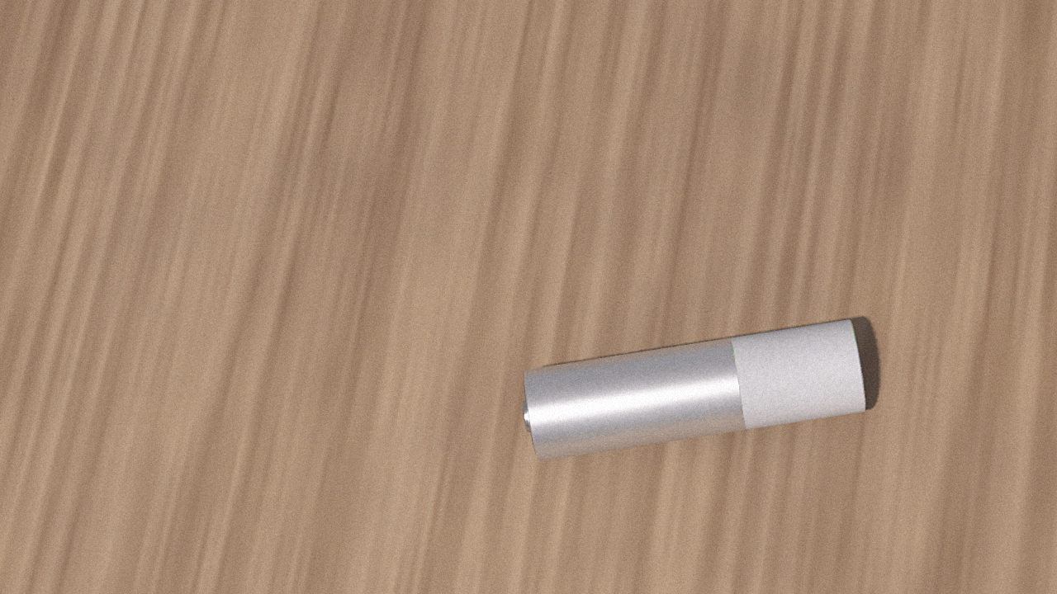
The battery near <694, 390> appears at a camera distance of 472 mm.
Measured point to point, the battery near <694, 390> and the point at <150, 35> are 151 mm apart.
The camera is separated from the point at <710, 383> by 472 mm.
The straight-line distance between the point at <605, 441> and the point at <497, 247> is 54 mm.
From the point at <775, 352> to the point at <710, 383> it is 14 mm.
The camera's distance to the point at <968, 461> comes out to 478 mm.
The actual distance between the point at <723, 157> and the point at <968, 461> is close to 82 mm.
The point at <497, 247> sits 507 mm from the camera.
